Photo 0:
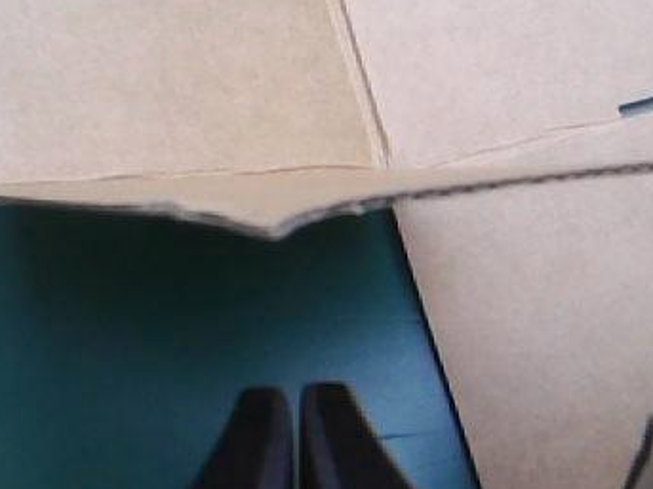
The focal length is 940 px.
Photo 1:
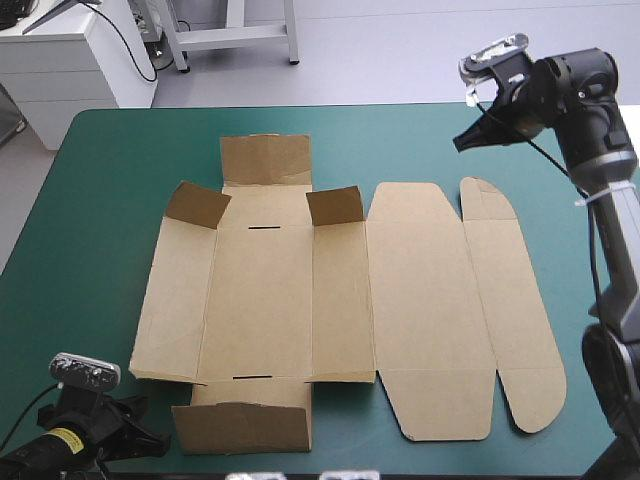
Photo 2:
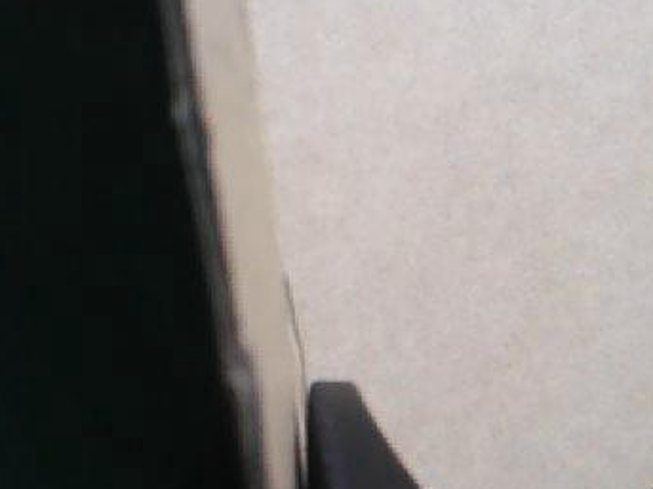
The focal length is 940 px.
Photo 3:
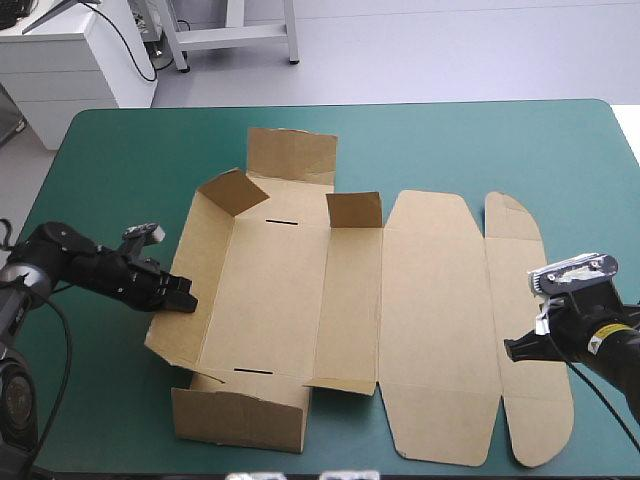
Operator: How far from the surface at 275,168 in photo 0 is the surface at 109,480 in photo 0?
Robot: around 77 millimetres
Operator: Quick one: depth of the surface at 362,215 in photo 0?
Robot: around 217 millimetres
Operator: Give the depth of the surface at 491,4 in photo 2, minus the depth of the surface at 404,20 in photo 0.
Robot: -36 millimetres
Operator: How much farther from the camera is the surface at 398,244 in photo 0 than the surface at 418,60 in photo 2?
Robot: 31 millimetres
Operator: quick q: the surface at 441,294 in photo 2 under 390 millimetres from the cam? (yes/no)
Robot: yes
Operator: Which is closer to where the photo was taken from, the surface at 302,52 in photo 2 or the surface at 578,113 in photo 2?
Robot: the surface at 302,52 in photo 2
